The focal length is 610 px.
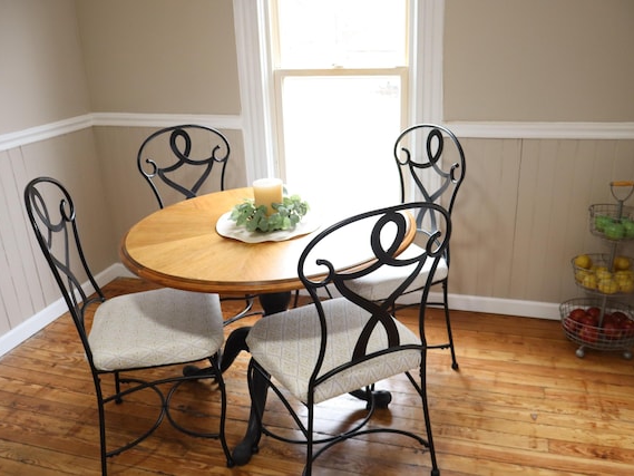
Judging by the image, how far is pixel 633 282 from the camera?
2556 mm

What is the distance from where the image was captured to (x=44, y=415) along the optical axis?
240 centimetres

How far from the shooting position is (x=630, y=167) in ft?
8.62

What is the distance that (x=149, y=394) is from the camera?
2515 millimetres

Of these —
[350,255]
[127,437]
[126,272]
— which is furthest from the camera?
[126,272]

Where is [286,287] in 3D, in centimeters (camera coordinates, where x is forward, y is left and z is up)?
(172, 8, -14)

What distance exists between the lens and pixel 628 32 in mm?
2448

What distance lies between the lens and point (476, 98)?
2707 millimetres

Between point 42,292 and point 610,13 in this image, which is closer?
point 610,13

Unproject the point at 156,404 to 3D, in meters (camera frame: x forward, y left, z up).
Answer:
(2.45, 0.64, -0.66)

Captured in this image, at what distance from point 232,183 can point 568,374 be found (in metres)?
1.85

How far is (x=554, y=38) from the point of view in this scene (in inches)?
99.8

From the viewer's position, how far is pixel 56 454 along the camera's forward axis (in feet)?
7.19

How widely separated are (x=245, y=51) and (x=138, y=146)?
2.71 feet

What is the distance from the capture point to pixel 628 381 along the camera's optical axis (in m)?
2.44

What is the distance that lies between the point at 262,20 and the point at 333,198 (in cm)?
103

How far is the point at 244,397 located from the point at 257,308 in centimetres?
74

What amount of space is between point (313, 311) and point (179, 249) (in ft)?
1.60

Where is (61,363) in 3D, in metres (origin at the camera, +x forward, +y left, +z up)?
(2.74, 1.14, -0.56)

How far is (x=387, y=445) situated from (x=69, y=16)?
2.58 metres

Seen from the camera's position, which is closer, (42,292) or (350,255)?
(350,255)

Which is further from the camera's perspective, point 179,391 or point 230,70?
point 230,70

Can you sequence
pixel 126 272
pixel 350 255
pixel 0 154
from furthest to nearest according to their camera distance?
1. pixel 126 272
2. pixel 0 154
3. pixel 350 255
